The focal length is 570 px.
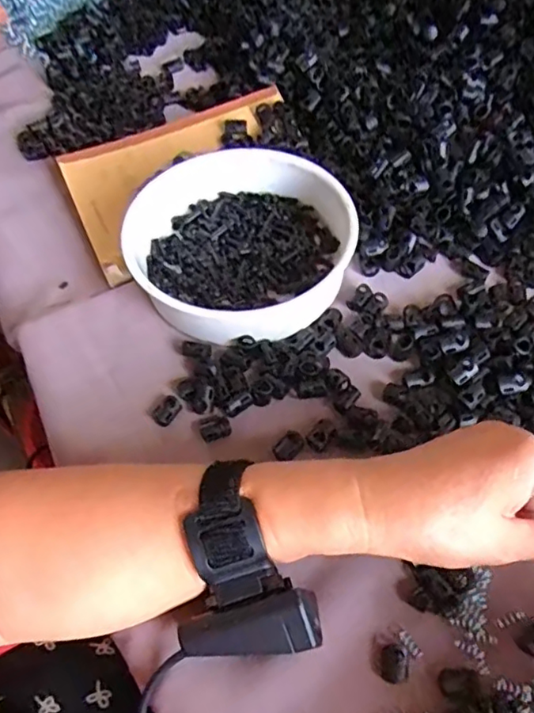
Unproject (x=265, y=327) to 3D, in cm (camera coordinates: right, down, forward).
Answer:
(-0.1, -1.8, 39.2)

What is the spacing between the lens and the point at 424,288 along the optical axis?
16.95 inches

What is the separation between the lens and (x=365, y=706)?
28.0 centimetres

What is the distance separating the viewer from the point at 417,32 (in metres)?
0.547

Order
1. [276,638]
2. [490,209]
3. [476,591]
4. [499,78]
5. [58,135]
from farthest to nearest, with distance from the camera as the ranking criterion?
[58,135], [499,78], [490,209], [476,591], [276,638]

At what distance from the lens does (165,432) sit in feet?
1.235

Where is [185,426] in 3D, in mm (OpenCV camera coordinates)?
(-54, 48, 377)

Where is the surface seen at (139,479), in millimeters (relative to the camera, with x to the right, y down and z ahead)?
(-66, 65, 291)

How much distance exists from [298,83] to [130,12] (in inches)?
8.43

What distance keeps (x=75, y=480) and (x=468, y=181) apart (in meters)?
0.361

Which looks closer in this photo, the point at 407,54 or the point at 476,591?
the point at 476,591

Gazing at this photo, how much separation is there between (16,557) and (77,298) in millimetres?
225

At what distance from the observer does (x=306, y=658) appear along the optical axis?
291mm

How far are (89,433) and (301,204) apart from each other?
9.63 inches

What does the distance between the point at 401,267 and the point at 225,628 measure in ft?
0.946

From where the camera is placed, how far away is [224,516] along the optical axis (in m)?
0.268

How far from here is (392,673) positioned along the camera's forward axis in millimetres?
287

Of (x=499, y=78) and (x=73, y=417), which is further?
(x=499, y=78)

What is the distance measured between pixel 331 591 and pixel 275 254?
9.73 inches

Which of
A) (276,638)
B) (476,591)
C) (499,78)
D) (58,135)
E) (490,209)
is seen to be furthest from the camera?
(58,135)

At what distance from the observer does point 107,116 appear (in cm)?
57.2

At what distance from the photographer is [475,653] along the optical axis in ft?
0.950
